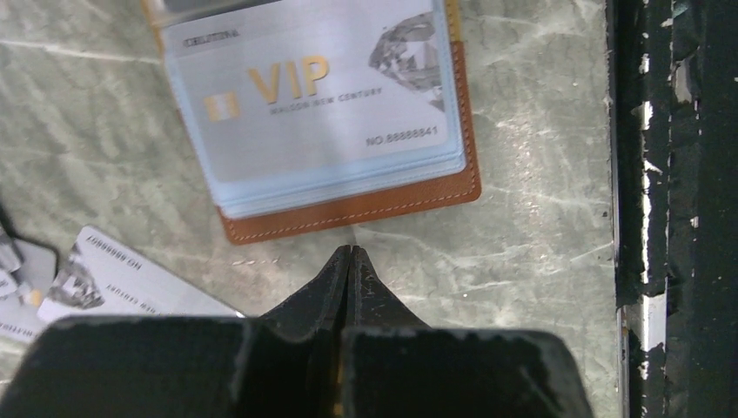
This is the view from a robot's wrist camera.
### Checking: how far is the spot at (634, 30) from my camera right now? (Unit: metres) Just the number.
0.128

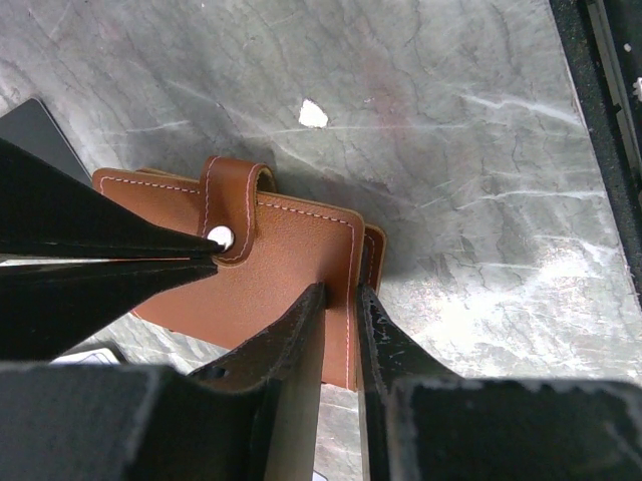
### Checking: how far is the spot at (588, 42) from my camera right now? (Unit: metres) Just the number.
0.100

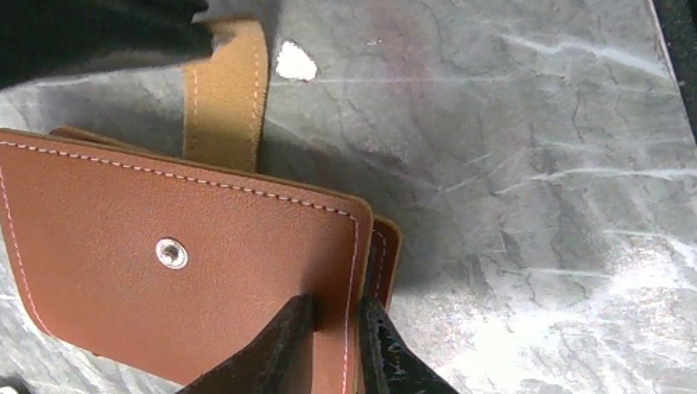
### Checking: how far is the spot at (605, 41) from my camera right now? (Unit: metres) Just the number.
0.116

